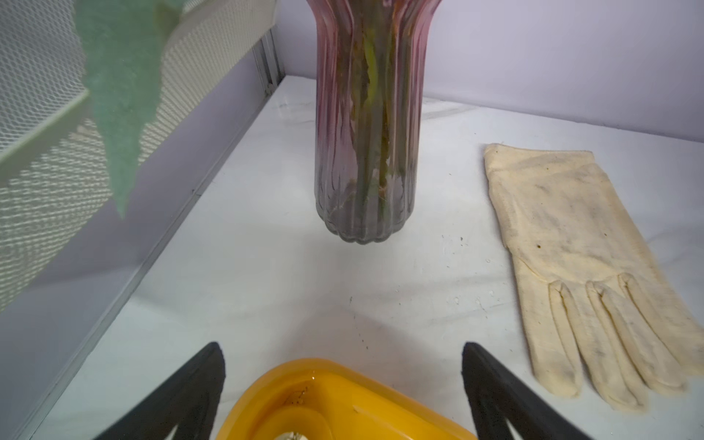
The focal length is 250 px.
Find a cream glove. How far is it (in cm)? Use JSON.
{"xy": [590, 280], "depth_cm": 22.5}
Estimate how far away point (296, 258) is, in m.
0.25
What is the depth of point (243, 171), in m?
0.31
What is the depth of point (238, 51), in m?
0.18
